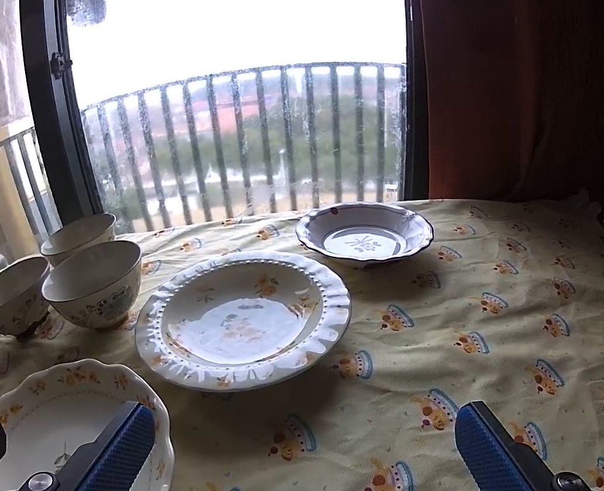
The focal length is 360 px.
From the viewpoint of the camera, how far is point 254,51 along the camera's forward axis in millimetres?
654

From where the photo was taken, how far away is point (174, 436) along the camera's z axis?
9.35 inches

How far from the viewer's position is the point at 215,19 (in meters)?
0.613

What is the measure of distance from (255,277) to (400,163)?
0.520 meters

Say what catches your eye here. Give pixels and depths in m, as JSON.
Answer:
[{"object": "tablecloth", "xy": [426, 428], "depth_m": 0.231}]

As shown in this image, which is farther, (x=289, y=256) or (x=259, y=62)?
(x=259, y=62)

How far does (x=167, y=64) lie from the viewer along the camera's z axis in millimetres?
646

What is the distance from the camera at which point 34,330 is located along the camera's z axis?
35.5 cm

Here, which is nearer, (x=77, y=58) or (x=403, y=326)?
(x=403, y=326)

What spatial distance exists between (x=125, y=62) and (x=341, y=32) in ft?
1.466

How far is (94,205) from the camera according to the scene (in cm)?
73.8

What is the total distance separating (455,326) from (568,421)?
0.151 metres

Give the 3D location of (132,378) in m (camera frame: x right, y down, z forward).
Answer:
(-0.137, 0.102, 0.250)

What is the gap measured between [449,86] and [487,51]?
0.098 meters

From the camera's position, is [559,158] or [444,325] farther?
[559,158]

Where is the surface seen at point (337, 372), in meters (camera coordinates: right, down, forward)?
(0.030, 0.105, 0.285)

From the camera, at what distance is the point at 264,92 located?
2.285 ft

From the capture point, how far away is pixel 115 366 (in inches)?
10.20
